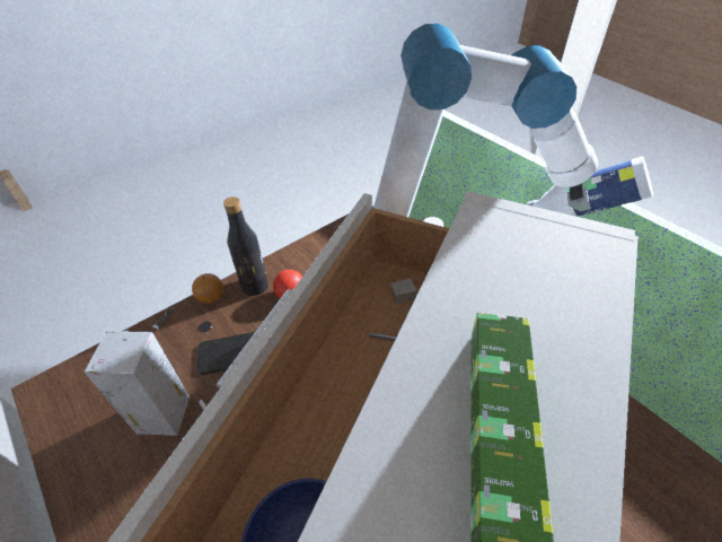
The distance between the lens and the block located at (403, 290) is 601 mm.
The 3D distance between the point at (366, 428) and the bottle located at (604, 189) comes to 595 mm.
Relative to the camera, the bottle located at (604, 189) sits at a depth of 735 mm.
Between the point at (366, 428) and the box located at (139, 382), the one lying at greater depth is the box located at (139, 382).
